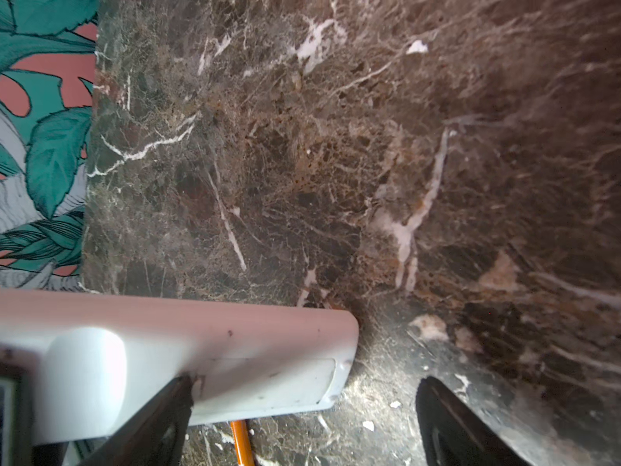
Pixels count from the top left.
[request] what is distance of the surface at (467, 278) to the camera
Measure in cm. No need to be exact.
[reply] ~11 cm
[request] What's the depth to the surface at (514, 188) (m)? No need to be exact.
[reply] ~0.10 m
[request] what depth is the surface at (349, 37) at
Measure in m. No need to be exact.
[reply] ~0.15 m
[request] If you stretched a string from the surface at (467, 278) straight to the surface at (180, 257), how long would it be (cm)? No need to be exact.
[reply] ~23 cm
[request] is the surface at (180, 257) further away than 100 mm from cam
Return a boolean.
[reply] true
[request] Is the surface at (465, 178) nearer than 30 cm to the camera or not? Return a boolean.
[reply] true
